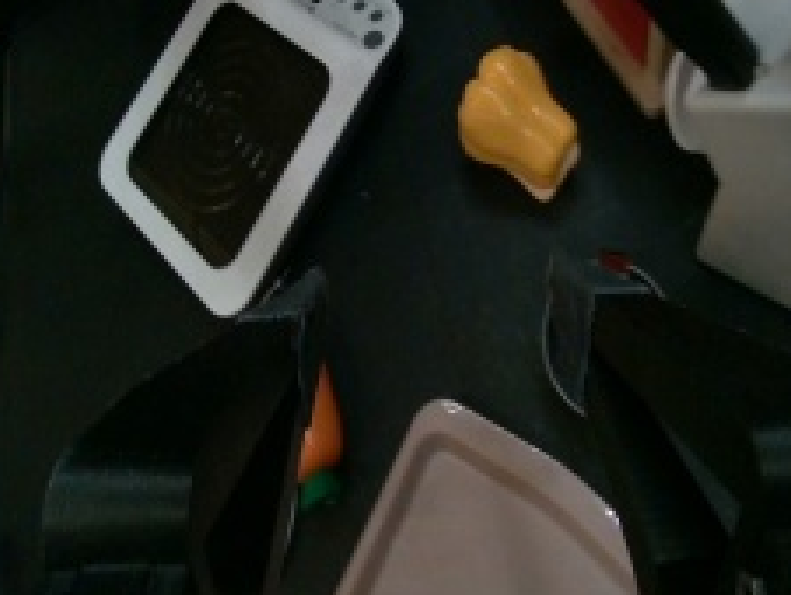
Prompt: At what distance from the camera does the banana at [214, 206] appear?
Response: Not in view.

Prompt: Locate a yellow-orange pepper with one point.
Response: [512, 120]

